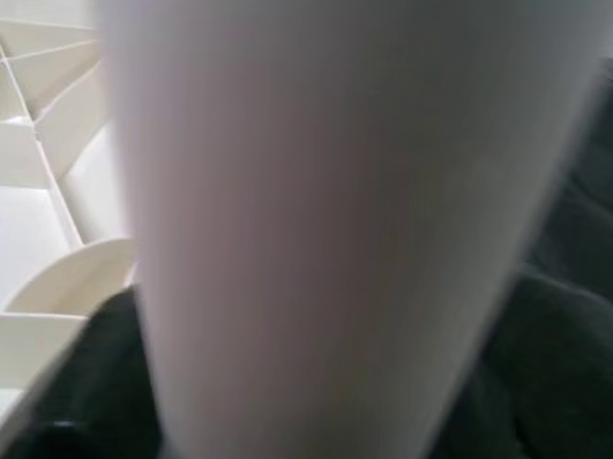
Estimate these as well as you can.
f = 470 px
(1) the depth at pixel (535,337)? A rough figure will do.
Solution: roughly 3 in
